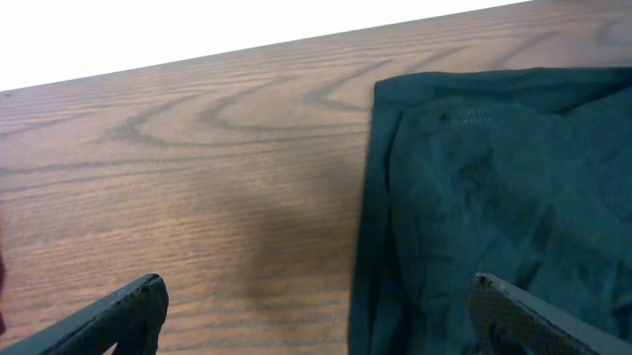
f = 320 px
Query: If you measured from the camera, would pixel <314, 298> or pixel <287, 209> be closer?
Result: pixel <314, 298>
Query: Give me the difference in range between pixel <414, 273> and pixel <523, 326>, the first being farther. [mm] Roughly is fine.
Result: 161
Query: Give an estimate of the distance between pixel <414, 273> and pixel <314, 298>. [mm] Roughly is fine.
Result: 75
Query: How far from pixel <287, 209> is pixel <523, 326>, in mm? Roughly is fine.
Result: 213
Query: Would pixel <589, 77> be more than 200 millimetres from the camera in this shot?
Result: Yep.
